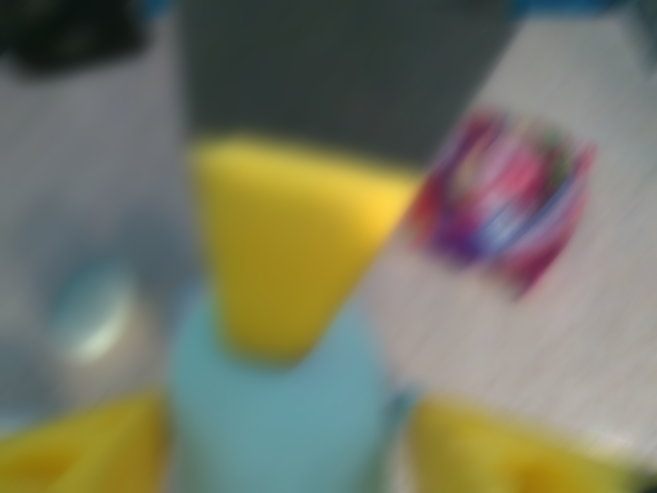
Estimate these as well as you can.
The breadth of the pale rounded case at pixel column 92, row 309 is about 4.5 cm.
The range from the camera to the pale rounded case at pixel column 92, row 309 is 27.4 cm.
